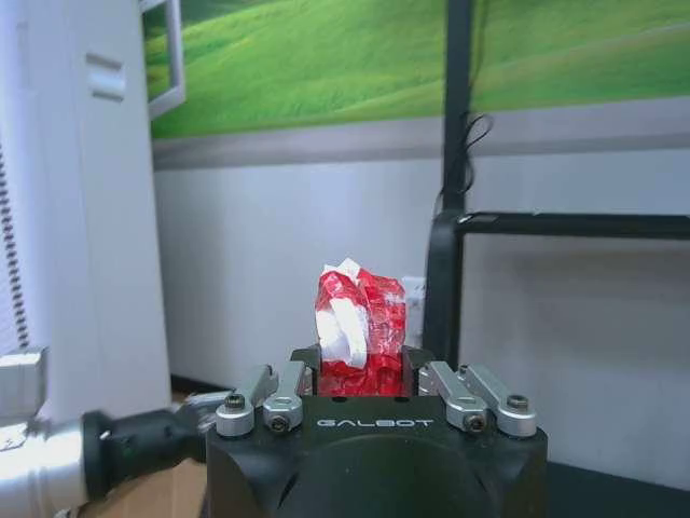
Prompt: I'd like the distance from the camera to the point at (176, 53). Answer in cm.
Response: I'd say 110.2 cm.

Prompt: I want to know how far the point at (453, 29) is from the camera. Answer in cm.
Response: 69.4 cm, roughly.

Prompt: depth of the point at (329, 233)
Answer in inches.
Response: Around 39.8 in.

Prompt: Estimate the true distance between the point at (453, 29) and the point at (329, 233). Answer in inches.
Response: My estimate is 19.5 in.

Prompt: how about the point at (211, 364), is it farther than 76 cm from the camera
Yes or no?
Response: yes

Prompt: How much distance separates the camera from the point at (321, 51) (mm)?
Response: About 942 mm.

